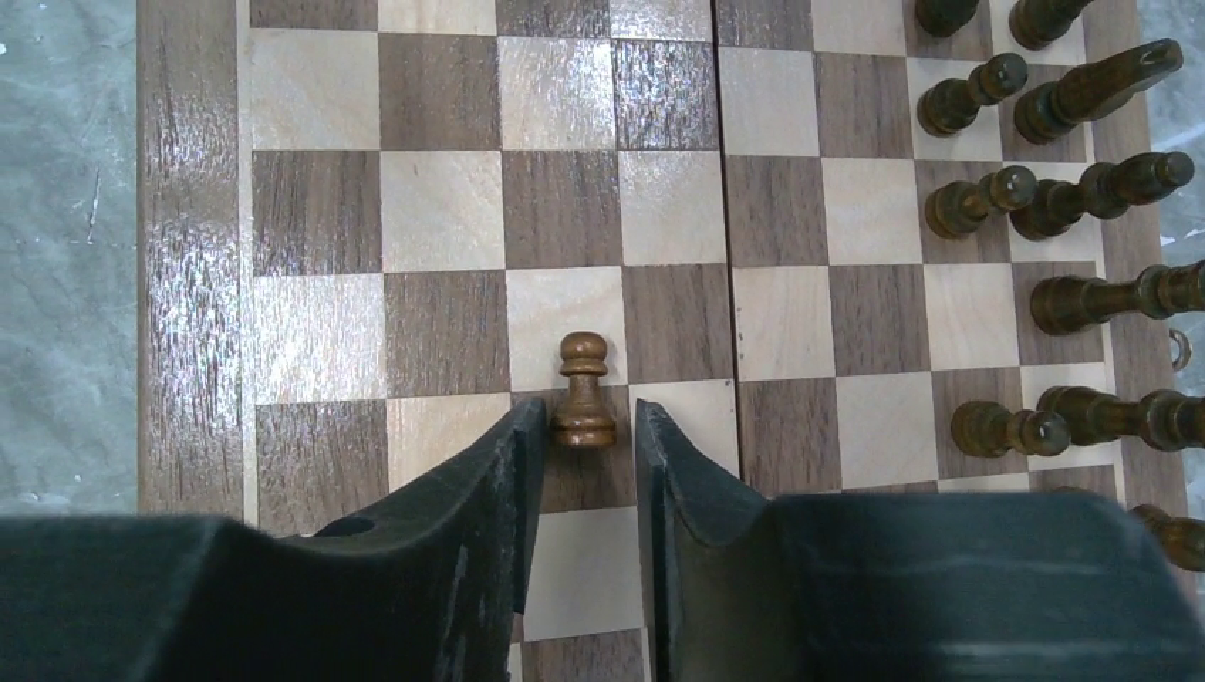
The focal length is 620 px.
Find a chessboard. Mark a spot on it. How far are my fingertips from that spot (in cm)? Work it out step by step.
Where the fingertips would meet: pixel (589, 416), depth: about 14.9 cm
Chessboard: pixel (641, 171), depth: about 16.3 cm
Ahead = object depth - fingertip depth = 16.3 - 14.9 = 1.4 cm
Right of the fingertips: about 1.3 cm
Down from the fingertips: about -6.3 cm
Straight-line distance = sqrt(ahead^2 + right^2 + down^2) = sqrt(1.4^2 + 1.3^2 + (-6.3)^2) = 6.6 cm
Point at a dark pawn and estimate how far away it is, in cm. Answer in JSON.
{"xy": [951, 103], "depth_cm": 16.9}
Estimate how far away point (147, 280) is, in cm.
14.2
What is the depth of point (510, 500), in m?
0.103
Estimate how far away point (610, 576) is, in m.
0.155
